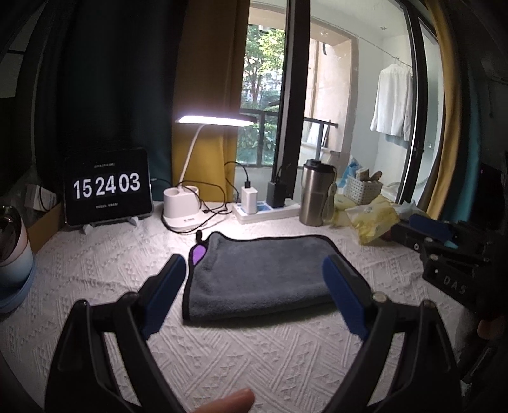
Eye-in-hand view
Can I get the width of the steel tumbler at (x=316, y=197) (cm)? about 7 cm
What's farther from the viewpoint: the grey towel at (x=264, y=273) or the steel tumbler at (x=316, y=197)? the steel tumbler
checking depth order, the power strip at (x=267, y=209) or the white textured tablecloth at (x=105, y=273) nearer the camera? the white textured tablecloth
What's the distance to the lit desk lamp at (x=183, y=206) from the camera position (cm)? about 45 cm
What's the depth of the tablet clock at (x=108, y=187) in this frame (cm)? about 39 cm
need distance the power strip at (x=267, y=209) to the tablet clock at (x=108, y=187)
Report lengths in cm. about 42 cm
